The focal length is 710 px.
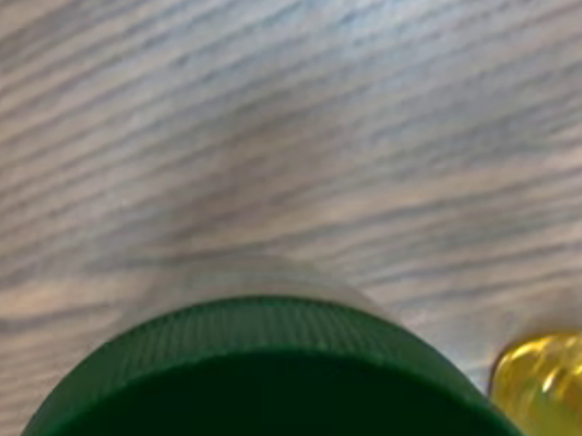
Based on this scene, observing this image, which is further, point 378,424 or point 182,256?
point 182,256

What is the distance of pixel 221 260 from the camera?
0.242 m

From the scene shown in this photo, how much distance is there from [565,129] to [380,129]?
2.35 inches

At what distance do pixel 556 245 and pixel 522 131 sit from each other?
0.040 m

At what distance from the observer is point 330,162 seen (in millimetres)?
237

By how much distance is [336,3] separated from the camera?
9.06 inches

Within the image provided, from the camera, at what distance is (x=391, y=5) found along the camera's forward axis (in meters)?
0.230

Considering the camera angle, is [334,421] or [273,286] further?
[273,286]

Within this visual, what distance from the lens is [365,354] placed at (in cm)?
6.7

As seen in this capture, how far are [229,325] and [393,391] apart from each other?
18 mm

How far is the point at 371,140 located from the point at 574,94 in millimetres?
66

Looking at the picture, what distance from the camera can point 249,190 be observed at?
0.783 feet

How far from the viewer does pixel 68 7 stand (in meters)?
0.230

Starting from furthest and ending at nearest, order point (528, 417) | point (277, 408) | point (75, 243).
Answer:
point (75, 243), point (528, 417), point (277, 408)

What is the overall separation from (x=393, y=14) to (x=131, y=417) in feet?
0.626

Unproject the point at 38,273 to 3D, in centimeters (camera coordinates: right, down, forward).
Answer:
(-8.8, 2.0, 24.3)

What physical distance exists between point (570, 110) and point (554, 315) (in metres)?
0.068

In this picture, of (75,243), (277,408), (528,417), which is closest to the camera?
(277,408)

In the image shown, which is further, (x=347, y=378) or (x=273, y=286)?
(x=273, y=286)

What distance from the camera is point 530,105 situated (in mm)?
234

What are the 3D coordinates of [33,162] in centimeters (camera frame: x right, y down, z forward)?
(-8.7, -1.8, 23.8)

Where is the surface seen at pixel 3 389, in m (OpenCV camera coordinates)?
(-0.105, 0.063, 0.250)

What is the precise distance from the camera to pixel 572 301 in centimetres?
24.4
